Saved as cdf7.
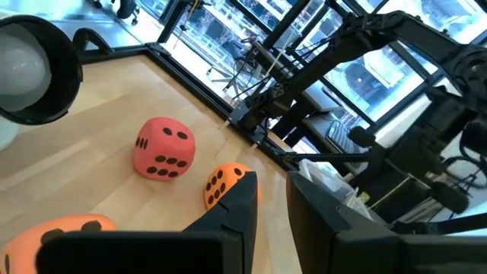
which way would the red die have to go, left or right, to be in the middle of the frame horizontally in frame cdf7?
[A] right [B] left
A
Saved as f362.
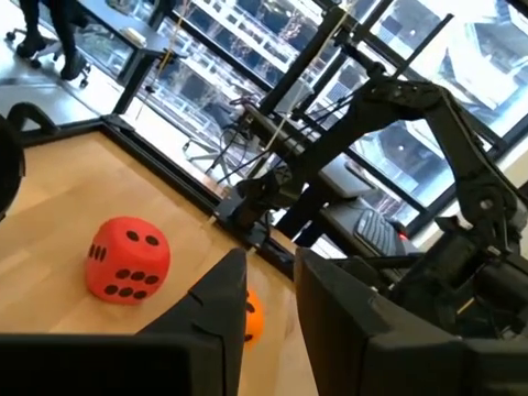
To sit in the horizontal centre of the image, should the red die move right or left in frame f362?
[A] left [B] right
B
